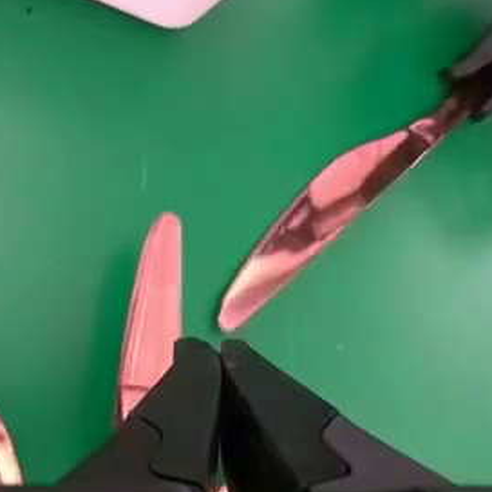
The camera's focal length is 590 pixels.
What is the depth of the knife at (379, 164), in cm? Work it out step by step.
Physical span ≈ 1.8 cm
Opposite edges: (362, 145), (393, 179)
Span in pixels = √((393 − 362)² + (179 − 145)²) = 46 px
Distance = focal length × physical span ÷ span in pixels = 590 × 1.8 ÷ 46 = 23.1 cm
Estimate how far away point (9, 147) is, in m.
0.16
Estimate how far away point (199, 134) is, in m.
0.19
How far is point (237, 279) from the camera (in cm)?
18.3
